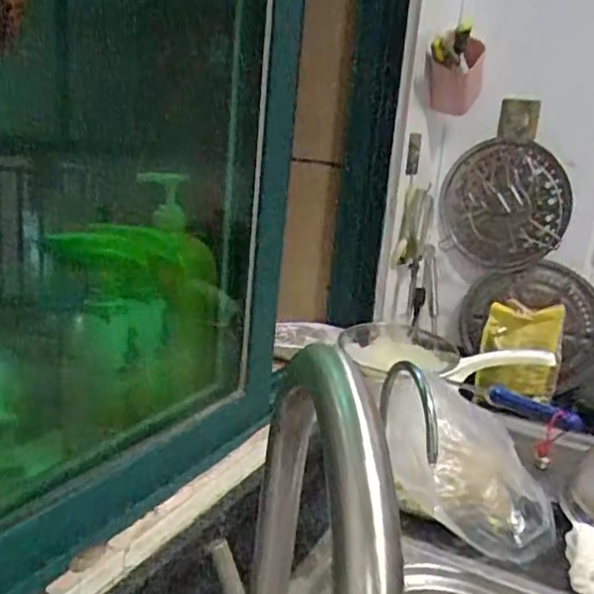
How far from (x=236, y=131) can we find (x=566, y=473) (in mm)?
631

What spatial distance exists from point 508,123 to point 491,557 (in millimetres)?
705

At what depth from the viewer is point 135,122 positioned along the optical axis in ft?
1.577

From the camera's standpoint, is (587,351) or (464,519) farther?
(587,351)

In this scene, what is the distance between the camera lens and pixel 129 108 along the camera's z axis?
45.3 centimetres

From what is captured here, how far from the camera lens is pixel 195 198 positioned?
687 mm

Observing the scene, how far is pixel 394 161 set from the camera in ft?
3.049

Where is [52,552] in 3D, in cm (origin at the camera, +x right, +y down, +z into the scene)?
(-18.1, 18.9, 46.3)

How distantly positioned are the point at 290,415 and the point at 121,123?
288mm

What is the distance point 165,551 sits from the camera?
0.550 meters

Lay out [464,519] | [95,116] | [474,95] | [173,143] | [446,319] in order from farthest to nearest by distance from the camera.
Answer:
[446,319] > [474,95] > [464,519] > [173,143] > [95,116]

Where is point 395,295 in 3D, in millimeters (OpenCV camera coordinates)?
(164, -2, 1038)

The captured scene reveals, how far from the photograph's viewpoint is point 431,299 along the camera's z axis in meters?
1.120

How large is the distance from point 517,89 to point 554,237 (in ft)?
0.848

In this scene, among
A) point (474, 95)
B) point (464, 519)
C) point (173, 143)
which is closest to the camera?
point (173, 143)

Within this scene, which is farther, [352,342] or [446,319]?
[446,319]

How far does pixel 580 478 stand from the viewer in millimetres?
738

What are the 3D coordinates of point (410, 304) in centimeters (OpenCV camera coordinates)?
(19.7, 1.3, 108.3)

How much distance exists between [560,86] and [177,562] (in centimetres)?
94.7

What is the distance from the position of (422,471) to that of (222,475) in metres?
0.211

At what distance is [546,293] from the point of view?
1062 mm

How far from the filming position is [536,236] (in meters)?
1.049

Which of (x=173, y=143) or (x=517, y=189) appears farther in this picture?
(x=517, y=189)
